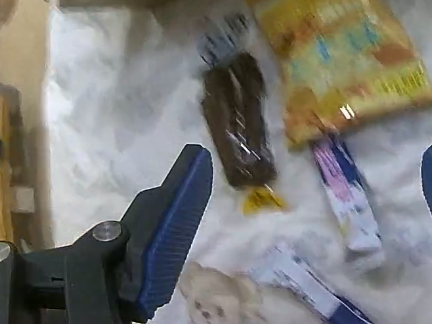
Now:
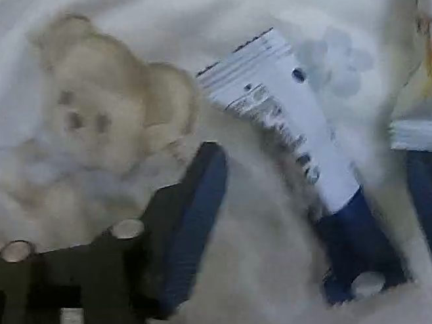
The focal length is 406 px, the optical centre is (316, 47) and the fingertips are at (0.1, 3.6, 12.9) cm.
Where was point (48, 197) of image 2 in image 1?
out of view
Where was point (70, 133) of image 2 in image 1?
[205, 322]
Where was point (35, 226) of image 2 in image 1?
out of view
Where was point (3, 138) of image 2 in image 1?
out of view
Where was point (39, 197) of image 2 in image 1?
out of view
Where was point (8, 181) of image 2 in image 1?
out of view
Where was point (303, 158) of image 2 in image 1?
[304, 296]
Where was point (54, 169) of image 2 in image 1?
out of view
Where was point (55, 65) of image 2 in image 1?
[188, 290]
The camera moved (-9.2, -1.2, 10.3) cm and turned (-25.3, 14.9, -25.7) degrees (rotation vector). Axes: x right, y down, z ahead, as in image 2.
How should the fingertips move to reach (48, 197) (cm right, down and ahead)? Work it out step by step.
Same point in image 1: out of view, so can't triangulate
Estimated depth ≈ 14.0 cm
Right of the camera ≈ -11.8 cm
Down from the camera ≈ 6.6 cm
Offset = (right, down, depth) - fingertips = (-11.8, 6.6, 14.0) - (0.1, 3.6, 12.9) = (-11.9, 3.0, 1.1) cm
Would the fingertips close on that exact spot? no
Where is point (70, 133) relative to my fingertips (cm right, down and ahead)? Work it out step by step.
Same point in image 1: (205, 322)
Lens distortion: too large to triangulate
Estimated depth ≈ 13.5 cm
Right of the camera ≈ -9.6 cm
Down from the camera ≈ 3.4 cm
Offset = (right, down, depth) - fingertips = (-9.6, 3.4, 13.5) - (0.1, 3.6, 12.9) = (-9.7, -0.2, 0.6) cm
Would the fingertips close on that exact spot? no
